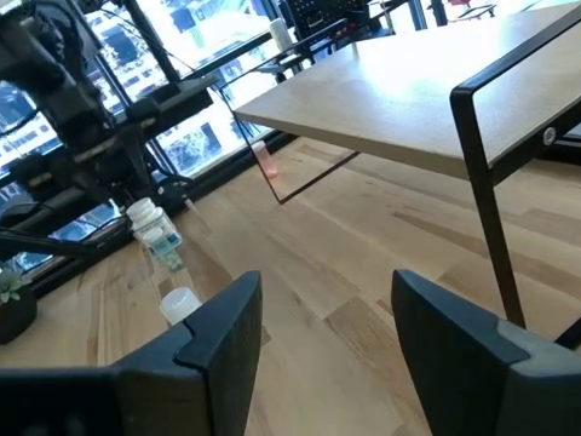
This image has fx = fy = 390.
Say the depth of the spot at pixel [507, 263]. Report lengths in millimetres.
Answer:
185
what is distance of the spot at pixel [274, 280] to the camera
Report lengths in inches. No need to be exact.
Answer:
17
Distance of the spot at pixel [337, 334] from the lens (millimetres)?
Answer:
324
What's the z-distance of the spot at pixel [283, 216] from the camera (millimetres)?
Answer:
540
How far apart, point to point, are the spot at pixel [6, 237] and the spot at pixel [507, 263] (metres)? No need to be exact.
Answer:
0.73
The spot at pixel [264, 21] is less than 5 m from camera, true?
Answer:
yes
